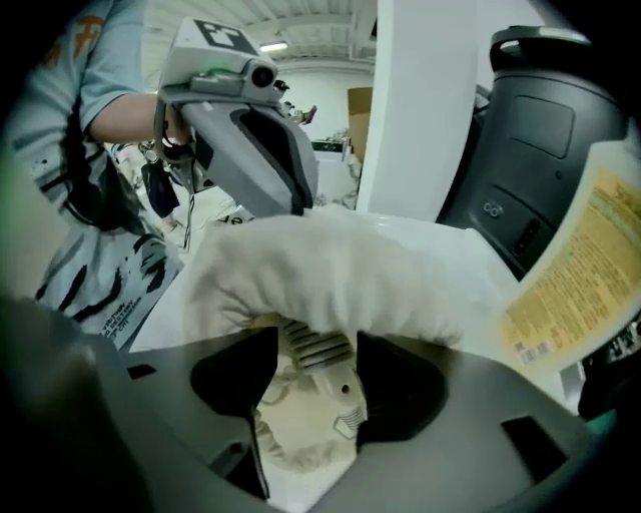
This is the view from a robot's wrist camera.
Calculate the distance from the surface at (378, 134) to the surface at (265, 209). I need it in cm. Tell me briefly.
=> The straight-line distance between the surface at (378, 134) and the surface at (265, 209) is 42.6 centimeters.
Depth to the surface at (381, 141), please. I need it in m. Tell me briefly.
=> The camera sees the surface at (381, 141) at a depth of 0.305 meters.
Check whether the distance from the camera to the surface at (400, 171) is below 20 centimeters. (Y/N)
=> N
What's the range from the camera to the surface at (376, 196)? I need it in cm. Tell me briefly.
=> The surface at (376, 196) is at a depth of 40.4 centimeters.
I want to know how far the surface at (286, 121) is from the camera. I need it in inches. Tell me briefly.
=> Seen from the camera, the surface at (286, 121) lies at a depth of 3.8 inches.
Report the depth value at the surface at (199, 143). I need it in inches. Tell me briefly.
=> The surface at (199, 143) sits 2.3 inches from the camera.
